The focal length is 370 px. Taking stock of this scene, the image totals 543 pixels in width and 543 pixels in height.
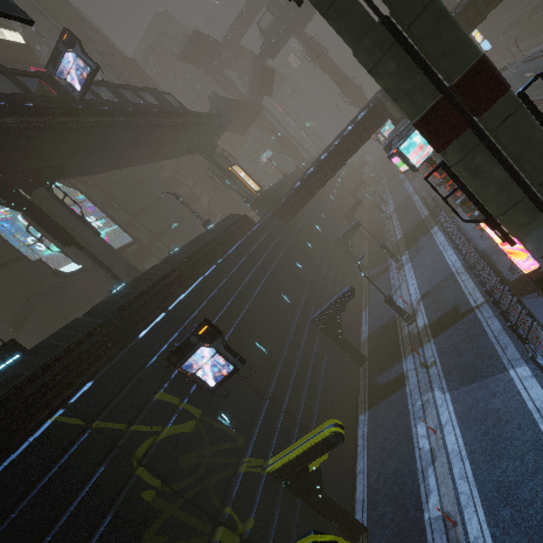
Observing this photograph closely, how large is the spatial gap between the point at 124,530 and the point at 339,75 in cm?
6892

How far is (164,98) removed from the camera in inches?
1440

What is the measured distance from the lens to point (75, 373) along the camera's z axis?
12.6 meters

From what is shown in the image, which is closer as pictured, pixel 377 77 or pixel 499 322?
pixel 377 77

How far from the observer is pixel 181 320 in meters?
16.7

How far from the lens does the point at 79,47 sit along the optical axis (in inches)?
914

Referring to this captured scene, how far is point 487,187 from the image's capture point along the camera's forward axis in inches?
401

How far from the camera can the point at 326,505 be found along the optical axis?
46.4 feet

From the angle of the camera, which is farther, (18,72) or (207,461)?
(18,72)

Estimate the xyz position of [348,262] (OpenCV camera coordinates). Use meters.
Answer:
(8.53, -0.91, 40.27)

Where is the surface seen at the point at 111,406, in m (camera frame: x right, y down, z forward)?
(-4.96, 4.29, 11.91)

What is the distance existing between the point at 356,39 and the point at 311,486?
48.2 feet

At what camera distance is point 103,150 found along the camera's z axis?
2804 cm

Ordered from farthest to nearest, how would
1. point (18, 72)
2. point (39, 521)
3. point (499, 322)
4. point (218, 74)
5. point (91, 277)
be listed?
1. point (218, 74)
2. point (91, 277)
3. point (18, 72)
4. point (499, 322)
5. point (39, 521)

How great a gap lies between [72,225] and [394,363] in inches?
780

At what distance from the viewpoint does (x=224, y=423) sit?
14548 millimetres

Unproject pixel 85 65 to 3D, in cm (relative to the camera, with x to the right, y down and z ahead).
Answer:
(-1061, -1179, 2348)

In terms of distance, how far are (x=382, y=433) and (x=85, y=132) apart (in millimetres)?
24730

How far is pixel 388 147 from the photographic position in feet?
80.9

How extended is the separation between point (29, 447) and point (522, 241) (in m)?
14.6

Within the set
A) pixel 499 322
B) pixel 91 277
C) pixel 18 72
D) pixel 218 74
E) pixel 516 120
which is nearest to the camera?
pixel 516 120

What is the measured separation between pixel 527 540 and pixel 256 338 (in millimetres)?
13639

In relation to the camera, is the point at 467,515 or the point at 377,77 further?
the point at 467,515
